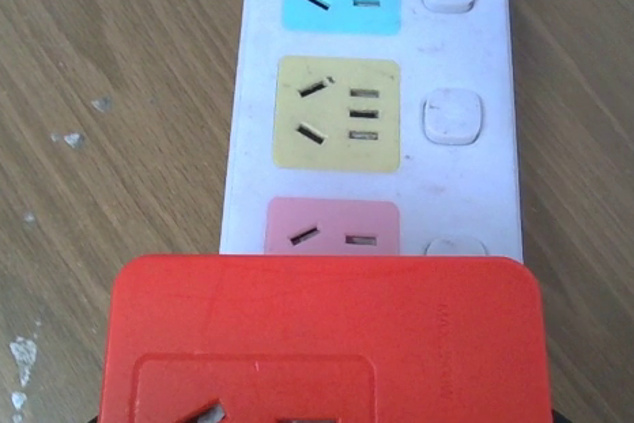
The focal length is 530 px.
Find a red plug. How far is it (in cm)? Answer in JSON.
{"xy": [306, 411], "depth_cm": 6.9}
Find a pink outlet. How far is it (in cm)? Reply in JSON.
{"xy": [306, 226], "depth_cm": 13.5}
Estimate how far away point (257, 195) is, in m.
0.137
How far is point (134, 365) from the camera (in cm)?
7.1
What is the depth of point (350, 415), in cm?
6.9
